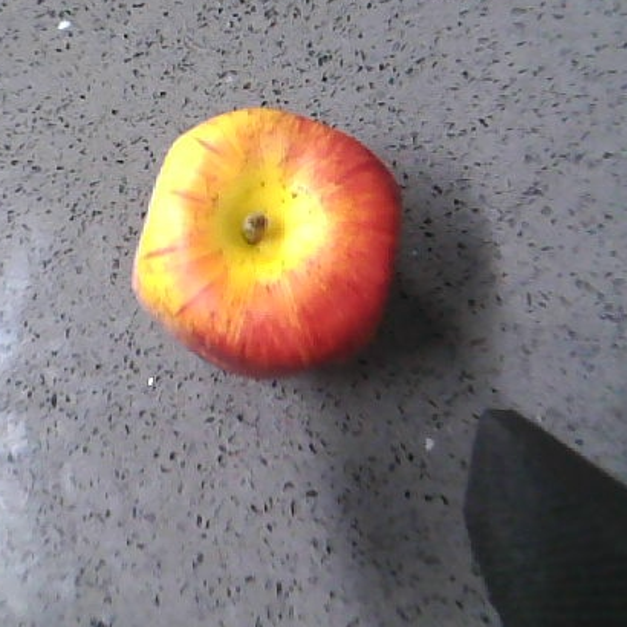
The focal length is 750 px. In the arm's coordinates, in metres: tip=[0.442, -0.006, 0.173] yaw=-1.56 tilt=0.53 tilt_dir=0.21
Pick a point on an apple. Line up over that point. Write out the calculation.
Apple: at (265, 257)
Going straight down, the gripper lands at: (255, 422)
Gap right in the image ≈ 0.004 m
Gap up in the image ≈ 0.041 m
Image right, in the arm's axes = (cos(yaw), sin(yaw)) = (cos(-1.56), sin(-1.56)) = (0.011, -1.000)
Image up, in the arm's axes = (-sin(yaw), cos(yaw)) = (1.000, 0.011)
Move = gap right × image right + gap up × image up = 0.004 × (0.011, -1.000) + 0.041 × (1.000, 0.011) = (0.041, -0.004) m
Target = tip + move = (0.442, -0.006) + (0.041, -0.004) = (0.483, -0.010) m
Distance to move = √(0.041² + (-0.004)²) = 0.041 m
Lined up before moving (within 0.02 m)? 0.041 ≥ 0.02, so no
